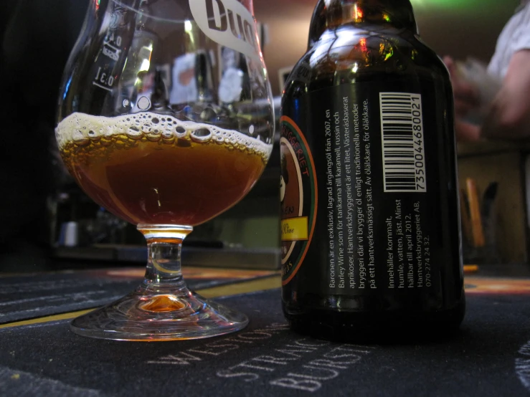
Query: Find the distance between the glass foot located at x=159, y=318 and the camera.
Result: approx. 28.2 centimeters
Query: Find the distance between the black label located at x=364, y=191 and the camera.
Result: approx. 26.0 centimeters
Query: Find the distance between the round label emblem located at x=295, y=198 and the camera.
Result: approx. 27.9 centimeters
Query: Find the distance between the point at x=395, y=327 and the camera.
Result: approx. 25.4 centimeters
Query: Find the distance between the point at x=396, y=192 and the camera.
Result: approx. 25.9 centimeters
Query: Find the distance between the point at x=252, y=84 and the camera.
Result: approx. 32.8 centimeters
